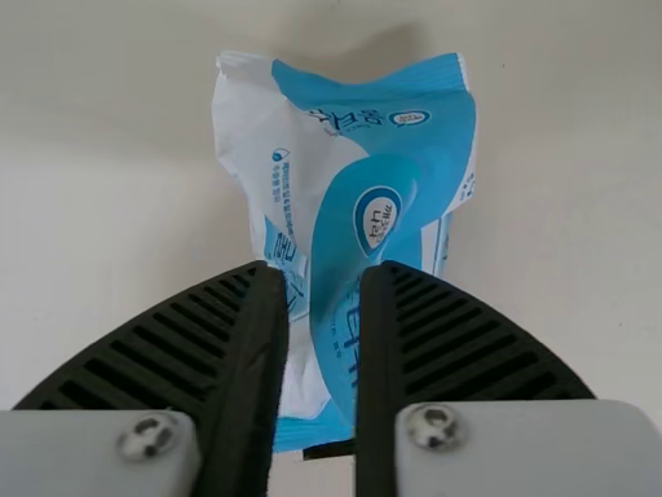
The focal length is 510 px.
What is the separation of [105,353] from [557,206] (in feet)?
0.566

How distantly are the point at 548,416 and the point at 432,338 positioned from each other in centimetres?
2.9

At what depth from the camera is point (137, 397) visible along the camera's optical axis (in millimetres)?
81

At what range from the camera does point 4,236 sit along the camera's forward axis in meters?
0.195

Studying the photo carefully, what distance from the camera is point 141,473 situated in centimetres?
6.3

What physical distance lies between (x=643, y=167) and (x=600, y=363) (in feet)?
0.275

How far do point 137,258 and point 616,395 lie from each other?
0.680 feet

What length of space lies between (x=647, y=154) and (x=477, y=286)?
87 mm

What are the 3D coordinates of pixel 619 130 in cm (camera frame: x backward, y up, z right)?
(-19.2, 4.7, 11.5)

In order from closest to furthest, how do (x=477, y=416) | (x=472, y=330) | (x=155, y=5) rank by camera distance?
(x=477, y=416) < (x=472, y=330) < (x=155, y=5)

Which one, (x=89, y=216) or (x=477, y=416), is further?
(x=89, y=216)

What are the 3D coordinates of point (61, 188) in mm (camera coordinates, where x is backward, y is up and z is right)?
(-192, 22, -100)

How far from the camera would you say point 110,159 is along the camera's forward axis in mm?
190

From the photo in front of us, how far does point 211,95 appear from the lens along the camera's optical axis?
18.7 centimetres

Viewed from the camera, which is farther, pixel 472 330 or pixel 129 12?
pixel 129 12

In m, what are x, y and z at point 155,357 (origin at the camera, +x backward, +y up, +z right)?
(-0.090, -0.019, -0.030)

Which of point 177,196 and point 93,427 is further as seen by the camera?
point 177,196

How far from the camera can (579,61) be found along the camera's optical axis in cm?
18.7

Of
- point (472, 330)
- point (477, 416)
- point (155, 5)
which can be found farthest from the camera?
point (155, 5)

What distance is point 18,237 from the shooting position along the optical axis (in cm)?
19.5

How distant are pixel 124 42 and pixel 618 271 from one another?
0.213m

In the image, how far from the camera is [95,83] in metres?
0.185

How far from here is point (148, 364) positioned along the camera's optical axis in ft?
0.292
